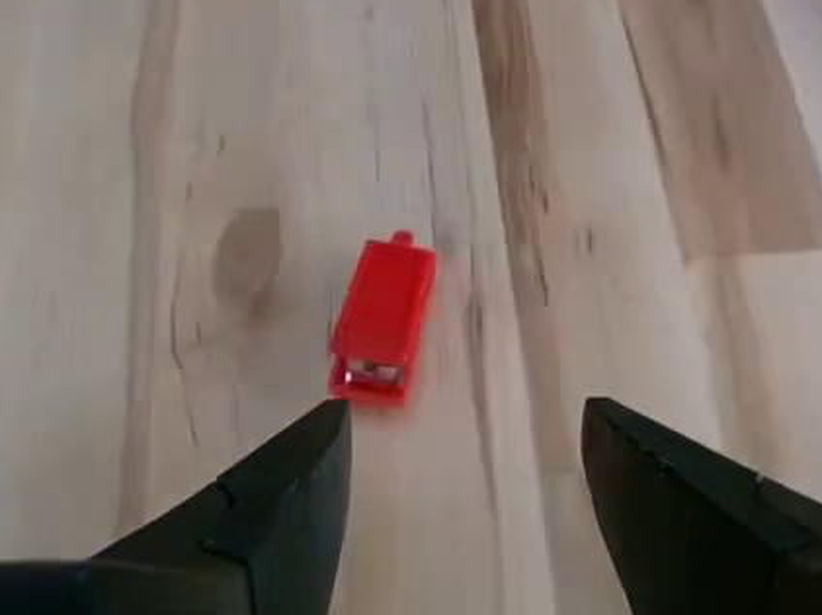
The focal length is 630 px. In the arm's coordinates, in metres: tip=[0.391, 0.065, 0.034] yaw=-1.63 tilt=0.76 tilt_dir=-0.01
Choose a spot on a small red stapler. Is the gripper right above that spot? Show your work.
Small red stapler: pixel (381, 325)
Where the gripper would land: (470, 460)
Gap right in the picture ~ -0.018 m
Gap up in the picture ~ 0.023 m
Picture right, in the arm's axes = (cos(yaw), sin(yaw)) = (cos(-1.63), sin(-1.63)) = (-0.059, -0.998)
Picture up, in the arm's axes = (-sin(yaw), cos(yaw)) = (0.998, -0.059)
Move = gap right * picture right + gap up * picture up = -0.018 * (-0.059, -0.998) + 0.023 * (0.998, -0.059) = (0.024, 0.017) m
New position = tip + move = (0.391, 0.065) + (0.024, 0.017) = (0.415, 0.082) m
Distance to move = sqrt(0.024**2 + 0.017**2) = 0.029 m
Lined up (within 0.02 m)? 0.029 >= 0.02, so no
